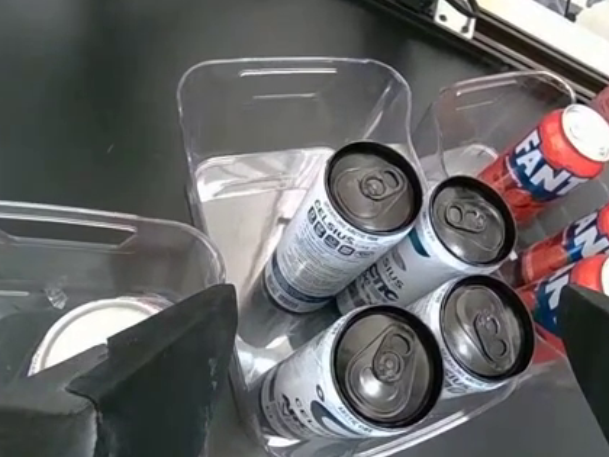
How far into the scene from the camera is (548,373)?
408 mm

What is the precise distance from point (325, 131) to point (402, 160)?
0.162 meters

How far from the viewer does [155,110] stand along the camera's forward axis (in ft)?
1.342

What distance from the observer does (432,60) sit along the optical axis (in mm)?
527

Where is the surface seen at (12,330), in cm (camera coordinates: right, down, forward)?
(-18.5, 6.5, 32.0)

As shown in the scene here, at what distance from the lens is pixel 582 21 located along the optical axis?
6.849ft

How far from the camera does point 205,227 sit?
1.217 feet

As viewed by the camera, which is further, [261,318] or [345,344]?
[261,318]

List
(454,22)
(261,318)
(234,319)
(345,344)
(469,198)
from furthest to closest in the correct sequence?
(454,22) → (261,318) → (469,198) → (345,344) → (234,319)

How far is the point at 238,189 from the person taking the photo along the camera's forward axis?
1.311ft

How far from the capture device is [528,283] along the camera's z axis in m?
0.413

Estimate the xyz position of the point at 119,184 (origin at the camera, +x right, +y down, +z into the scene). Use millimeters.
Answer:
(-140, -33, 375)

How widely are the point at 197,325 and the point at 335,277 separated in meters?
0.201

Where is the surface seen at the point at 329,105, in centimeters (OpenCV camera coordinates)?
(2.1, -9.8, 37.1)

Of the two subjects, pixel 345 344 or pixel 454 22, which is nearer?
pixel 345 344

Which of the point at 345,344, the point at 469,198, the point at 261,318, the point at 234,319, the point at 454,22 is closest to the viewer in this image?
the point at 234,319

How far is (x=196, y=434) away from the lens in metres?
0.088

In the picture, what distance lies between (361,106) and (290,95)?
0.058m

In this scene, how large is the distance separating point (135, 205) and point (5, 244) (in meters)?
0.109

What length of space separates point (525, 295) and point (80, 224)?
1.049ft

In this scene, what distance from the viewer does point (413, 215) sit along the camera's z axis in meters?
0.238

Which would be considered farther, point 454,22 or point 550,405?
point 454,22

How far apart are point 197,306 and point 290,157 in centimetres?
33.4
